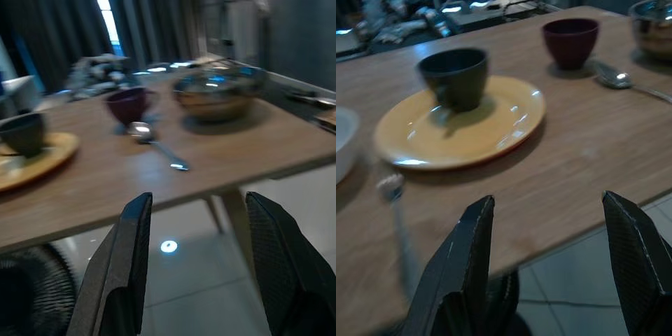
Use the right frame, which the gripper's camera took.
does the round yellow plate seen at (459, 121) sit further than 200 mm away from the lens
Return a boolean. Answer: True
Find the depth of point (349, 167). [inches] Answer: 12.1
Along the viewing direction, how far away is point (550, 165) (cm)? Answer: 28.0
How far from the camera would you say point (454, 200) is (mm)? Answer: 262
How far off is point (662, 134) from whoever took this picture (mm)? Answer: 287
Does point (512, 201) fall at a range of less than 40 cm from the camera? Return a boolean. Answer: True
